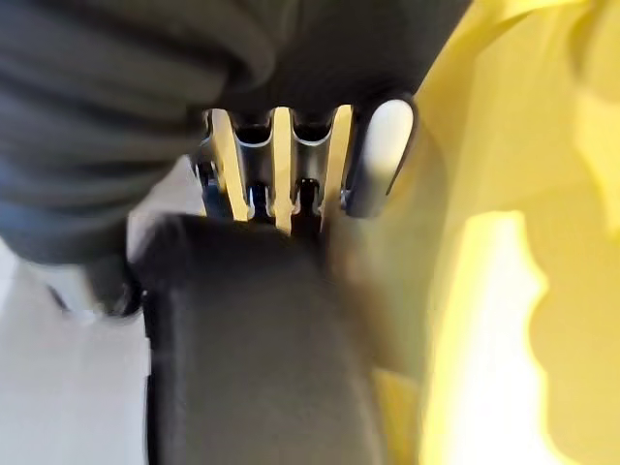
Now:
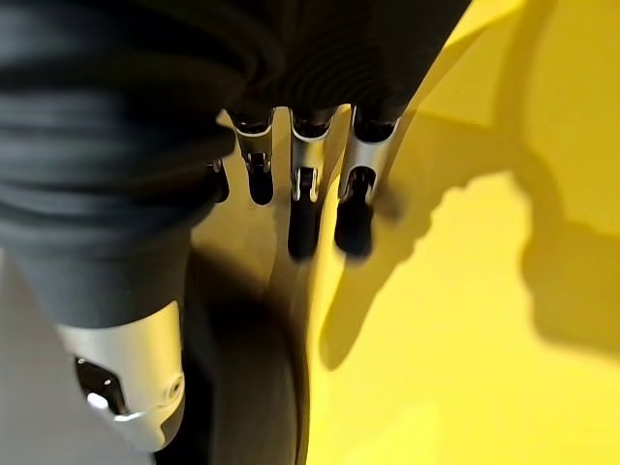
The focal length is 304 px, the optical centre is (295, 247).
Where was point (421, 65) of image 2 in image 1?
on the gripper
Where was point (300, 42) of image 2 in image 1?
on the gripper
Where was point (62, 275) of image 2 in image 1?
moved
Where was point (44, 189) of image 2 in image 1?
on the gripper
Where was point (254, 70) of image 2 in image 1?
on the gripper
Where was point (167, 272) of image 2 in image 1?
on the gripper
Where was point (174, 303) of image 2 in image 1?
on the gripper
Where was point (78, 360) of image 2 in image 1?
on the gripper
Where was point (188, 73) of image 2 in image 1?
on the gripper
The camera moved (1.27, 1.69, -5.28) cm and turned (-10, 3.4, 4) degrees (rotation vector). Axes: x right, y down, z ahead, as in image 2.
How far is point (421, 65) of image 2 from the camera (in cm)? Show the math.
Match in image 1: it moves with the camera, so can't triangulate
Depth by eye ≈ 7.4 cm
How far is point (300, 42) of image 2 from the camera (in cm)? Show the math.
Match in image 1: it moves with the camera, so can't triangulate
Depth by eye ≈ 6.1 cm
